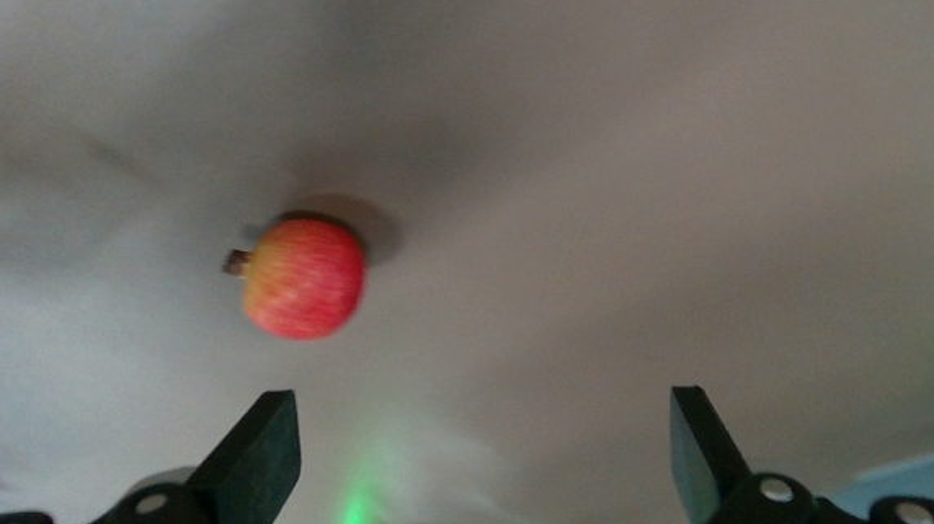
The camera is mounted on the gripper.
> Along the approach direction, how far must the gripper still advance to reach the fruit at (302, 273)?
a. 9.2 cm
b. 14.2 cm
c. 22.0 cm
c
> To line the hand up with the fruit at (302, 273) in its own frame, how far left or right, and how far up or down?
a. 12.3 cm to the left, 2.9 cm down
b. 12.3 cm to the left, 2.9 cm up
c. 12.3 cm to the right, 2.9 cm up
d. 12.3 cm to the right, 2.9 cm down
a
